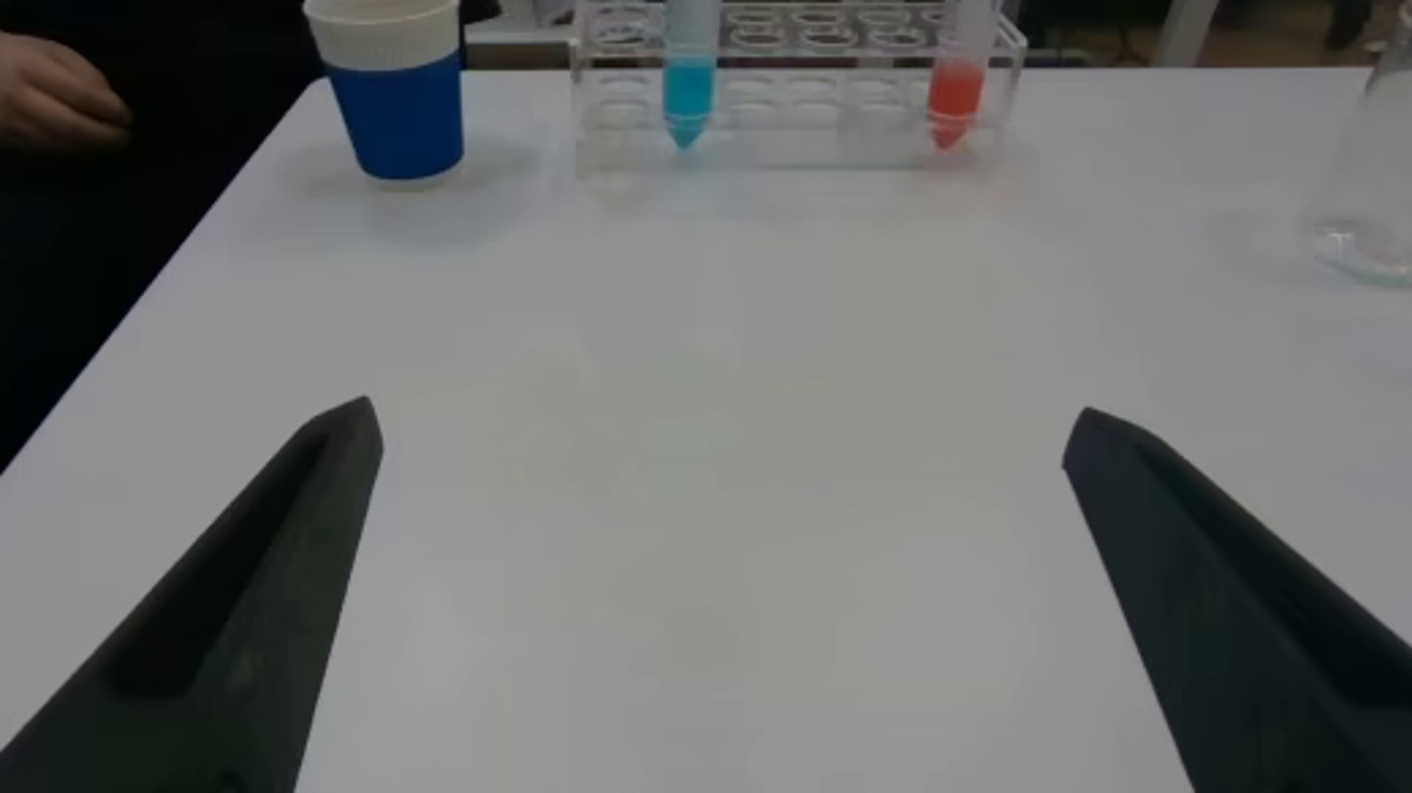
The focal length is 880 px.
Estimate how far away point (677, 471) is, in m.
0.328
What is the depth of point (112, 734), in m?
0.075
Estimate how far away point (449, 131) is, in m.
0.476
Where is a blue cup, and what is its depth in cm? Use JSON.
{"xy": [395, 118], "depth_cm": 45.3}
